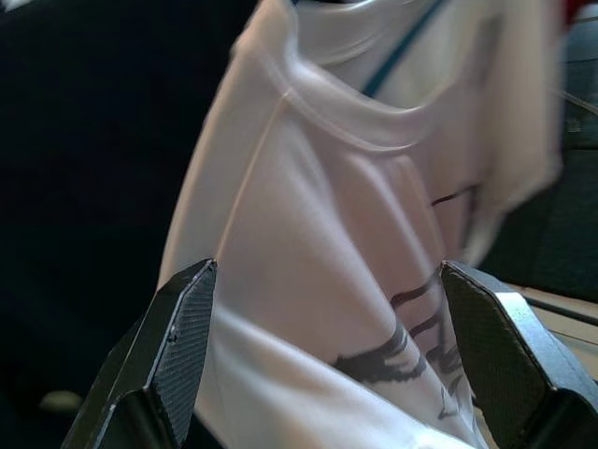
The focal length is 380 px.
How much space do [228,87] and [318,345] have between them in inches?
3.78

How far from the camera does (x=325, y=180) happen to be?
0.129 metres

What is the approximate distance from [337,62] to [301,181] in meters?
0.047

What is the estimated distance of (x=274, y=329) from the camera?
0.425ft

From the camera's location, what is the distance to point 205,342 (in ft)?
0.305

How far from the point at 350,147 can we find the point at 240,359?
3.13 inches

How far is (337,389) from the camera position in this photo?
4.79 inches

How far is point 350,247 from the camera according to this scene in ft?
0.452

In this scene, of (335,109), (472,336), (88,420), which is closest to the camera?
(88,420)

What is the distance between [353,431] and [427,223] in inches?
4.11

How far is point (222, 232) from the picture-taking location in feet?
0.365

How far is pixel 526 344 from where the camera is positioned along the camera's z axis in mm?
73

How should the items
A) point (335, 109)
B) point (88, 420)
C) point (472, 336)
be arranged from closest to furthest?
point (88, 420), point (472, 336), point (335, 109)

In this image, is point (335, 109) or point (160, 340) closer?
point (160, 340)

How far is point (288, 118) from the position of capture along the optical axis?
4.38 inches

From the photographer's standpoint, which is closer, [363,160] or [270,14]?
[270,14]

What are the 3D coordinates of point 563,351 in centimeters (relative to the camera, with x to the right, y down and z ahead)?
(4.9, 2.4, 6.9)

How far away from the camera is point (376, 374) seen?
160 millimetres

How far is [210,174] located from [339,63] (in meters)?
0.064

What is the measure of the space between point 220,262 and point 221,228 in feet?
0.034

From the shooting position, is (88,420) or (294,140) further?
(294,140)

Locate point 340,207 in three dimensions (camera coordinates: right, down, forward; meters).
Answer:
(0.016, -0.004, 0.139)

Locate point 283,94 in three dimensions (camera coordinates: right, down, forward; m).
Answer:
(-0.004, -0.036, 0.108)
